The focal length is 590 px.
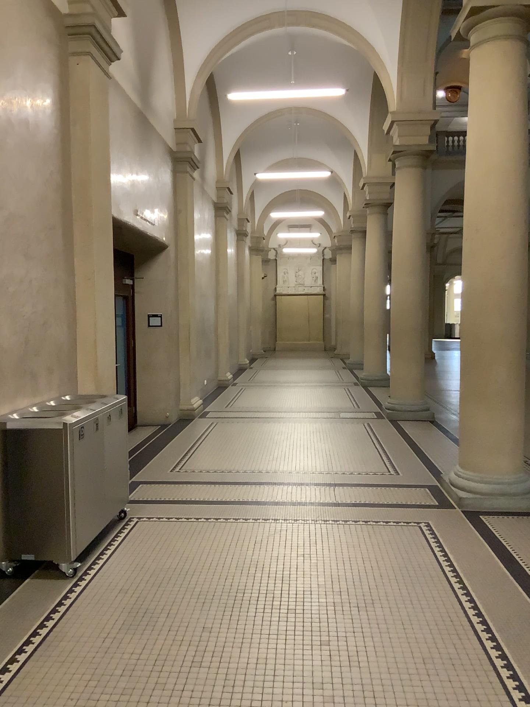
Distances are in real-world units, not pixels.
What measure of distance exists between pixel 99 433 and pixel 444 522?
2.70 meters

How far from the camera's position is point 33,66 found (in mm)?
4219

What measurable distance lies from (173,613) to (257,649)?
0.58m

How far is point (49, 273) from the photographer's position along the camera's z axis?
15.2 feet

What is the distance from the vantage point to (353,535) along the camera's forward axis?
4.30 meters

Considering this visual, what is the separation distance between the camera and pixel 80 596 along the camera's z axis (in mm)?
3426

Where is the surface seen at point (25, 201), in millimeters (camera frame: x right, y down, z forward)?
(-1709, -1030, 4199)

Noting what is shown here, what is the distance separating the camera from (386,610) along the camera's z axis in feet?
10.6

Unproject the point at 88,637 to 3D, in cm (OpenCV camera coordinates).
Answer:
(-89, 149, 299)

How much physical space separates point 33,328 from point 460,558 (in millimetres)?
3427

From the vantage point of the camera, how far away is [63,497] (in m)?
3.66

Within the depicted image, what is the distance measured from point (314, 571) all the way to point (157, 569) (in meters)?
1.01

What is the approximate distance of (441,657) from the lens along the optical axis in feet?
9.20

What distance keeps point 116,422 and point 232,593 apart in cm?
154

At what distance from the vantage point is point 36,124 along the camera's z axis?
427 cm

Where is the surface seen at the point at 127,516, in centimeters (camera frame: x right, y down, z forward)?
(-110, 137, 470)

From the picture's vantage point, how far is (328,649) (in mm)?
2881
